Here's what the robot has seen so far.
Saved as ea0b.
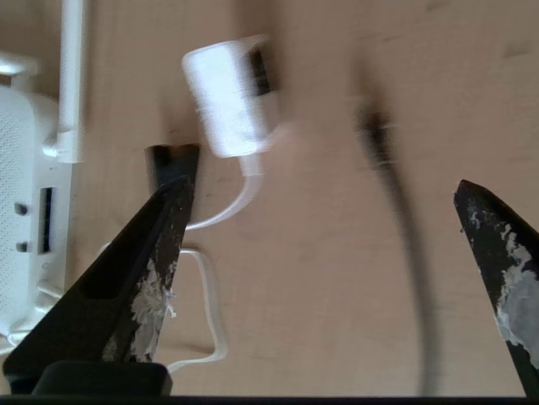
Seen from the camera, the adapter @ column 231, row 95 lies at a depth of nineteen centimetres.
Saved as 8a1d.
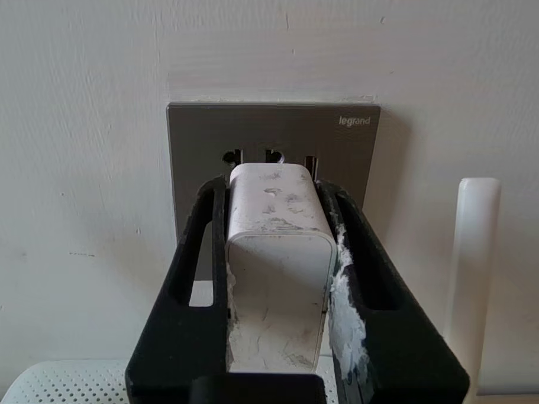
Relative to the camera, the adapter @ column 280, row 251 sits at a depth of nine centimetres.
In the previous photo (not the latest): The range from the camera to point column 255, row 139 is twenty centimetres.
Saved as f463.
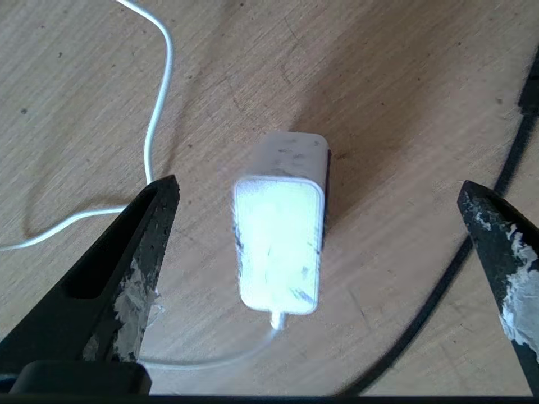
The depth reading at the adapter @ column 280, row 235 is twelve centimetres.
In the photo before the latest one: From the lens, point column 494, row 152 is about eighteen centimetres away.
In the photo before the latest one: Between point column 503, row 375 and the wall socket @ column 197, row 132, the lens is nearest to the wall socket @ column 197, row 132.
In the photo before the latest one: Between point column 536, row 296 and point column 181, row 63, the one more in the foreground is point column 181, row 63.
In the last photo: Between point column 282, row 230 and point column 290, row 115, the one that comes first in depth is point column 282, row 230.
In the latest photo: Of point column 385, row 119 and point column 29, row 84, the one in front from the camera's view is point column 385, row 119.
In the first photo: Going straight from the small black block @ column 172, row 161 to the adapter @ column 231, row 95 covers nine centimetres.
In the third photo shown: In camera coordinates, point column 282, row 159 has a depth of twelve centimetres.
